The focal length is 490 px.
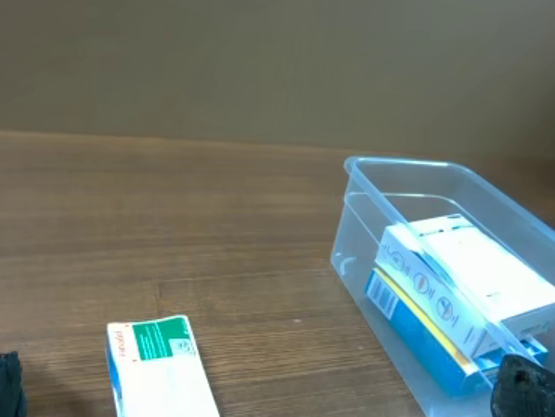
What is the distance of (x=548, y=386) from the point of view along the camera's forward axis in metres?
0.080

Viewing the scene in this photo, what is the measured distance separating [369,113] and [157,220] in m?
0.367

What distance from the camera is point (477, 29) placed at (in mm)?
664

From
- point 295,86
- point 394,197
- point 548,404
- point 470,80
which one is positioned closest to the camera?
point 548,404

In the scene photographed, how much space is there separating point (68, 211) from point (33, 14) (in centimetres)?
21.9

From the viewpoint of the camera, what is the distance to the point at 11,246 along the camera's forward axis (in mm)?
375

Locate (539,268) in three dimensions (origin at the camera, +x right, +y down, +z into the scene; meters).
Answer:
(0.200, 0.046, 0.379)

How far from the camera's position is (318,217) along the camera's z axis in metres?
0.518

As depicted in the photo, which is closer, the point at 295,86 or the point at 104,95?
the point at 104,95

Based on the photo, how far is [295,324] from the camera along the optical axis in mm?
370

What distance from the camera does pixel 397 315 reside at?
36.3cm

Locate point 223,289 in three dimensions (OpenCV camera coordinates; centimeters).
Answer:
(-4.3, 6.4, 38.6)

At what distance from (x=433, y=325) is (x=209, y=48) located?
39.7 centimetres

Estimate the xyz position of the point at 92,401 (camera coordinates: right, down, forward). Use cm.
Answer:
(-10.7, 11.1, 27.7)

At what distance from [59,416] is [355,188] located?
0.260 metres

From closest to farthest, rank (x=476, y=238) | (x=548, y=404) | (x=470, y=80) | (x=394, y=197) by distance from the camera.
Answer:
(x=548, y=404) → (x=476, y=238) → (x=394, y=197) → (x=470, y=80)

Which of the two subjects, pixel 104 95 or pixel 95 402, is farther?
pixel 104 95

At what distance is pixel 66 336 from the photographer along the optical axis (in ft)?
1.029

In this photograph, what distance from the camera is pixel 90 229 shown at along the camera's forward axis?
416 millimetres

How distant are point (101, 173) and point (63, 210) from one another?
7.9cm

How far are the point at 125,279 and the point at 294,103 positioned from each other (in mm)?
359

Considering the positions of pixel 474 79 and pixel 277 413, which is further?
pixel 474 79

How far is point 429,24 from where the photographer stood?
2.095 feet
